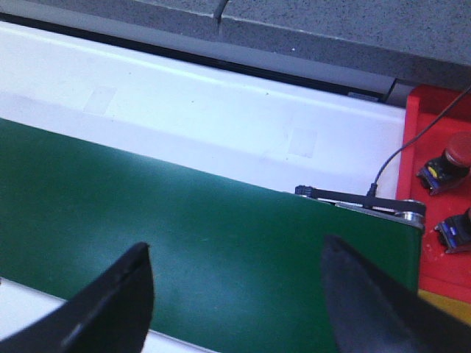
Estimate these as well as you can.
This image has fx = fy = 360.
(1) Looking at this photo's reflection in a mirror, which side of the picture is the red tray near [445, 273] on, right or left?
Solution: left
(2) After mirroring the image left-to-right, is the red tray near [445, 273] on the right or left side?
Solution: left
